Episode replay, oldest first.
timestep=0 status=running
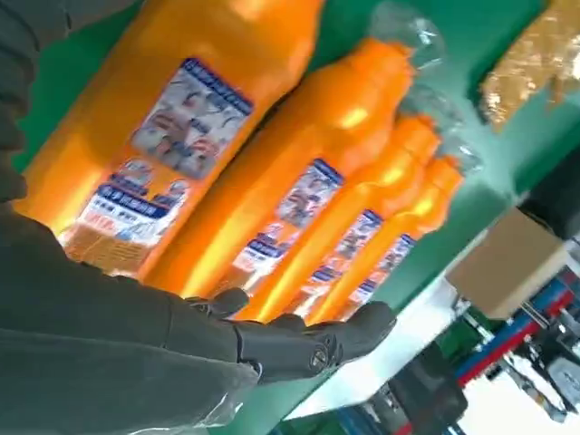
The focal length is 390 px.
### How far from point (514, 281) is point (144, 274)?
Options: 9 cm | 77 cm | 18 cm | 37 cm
77 cm

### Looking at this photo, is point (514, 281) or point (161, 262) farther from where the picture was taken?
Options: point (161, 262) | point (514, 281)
point (514, 281)

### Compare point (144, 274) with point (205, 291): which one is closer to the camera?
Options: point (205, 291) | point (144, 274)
point (144, 274)

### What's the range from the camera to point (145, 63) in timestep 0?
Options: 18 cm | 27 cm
18 cm

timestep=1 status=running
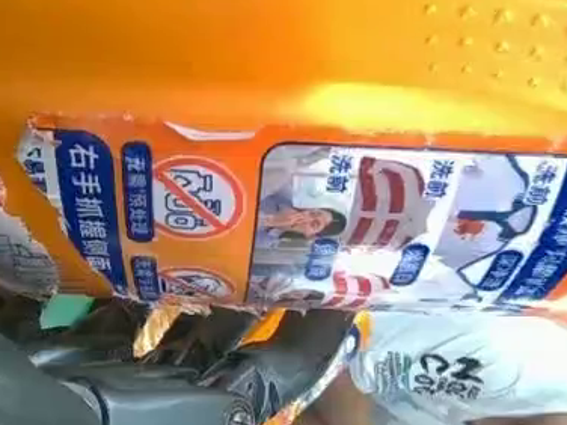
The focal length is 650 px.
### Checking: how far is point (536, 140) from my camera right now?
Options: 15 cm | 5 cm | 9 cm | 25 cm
9 cm

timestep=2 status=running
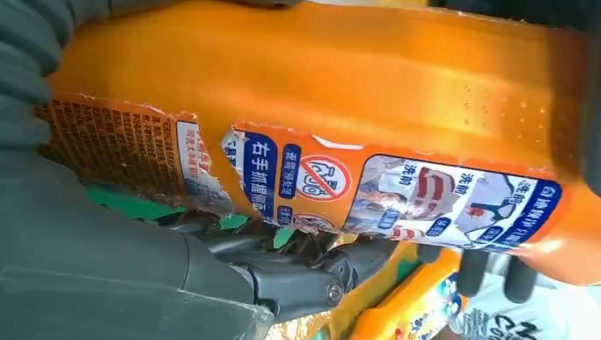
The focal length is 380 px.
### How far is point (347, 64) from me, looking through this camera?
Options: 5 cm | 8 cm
8 cm

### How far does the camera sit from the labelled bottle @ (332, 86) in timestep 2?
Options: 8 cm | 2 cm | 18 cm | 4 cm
8 cm

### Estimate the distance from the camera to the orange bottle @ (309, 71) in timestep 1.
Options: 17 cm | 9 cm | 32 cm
9 cm

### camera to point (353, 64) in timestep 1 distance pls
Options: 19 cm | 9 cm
9 cm

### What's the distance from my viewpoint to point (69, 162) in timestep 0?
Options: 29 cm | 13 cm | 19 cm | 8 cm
19 cm

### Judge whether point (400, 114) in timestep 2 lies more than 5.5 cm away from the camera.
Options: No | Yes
Yes

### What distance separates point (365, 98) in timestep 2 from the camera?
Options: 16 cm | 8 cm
8 cm

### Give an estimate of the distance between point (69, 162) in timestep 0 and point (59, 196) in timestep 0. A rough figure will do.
2 cm

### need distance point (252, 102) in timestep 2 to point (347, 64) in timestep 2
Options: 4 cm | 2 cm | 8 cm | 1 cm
2 cm

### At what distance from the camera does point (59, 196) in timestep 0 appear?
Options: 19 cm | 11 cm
19 cm

